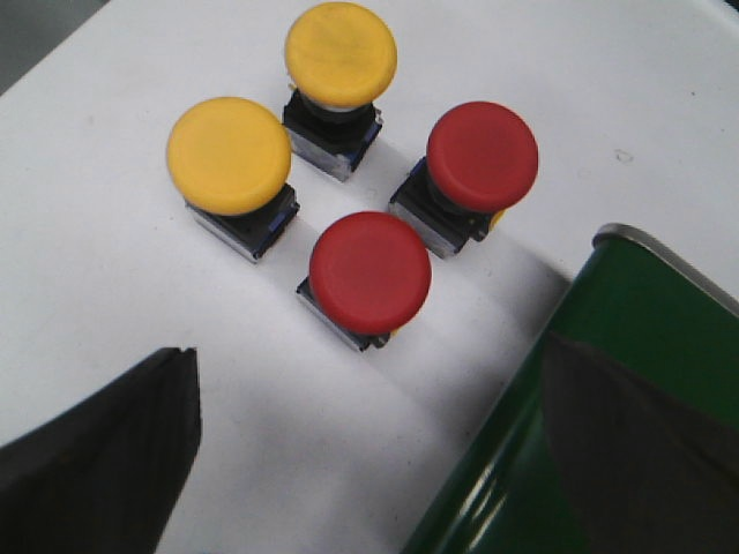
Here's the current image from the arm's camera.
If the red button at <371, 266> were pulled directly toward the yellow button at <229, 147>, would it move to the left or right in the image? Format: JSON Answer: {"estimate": "left"}
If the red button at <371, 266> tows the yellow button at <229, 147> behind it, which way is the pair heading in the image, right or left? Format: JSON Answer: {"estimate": "right"}
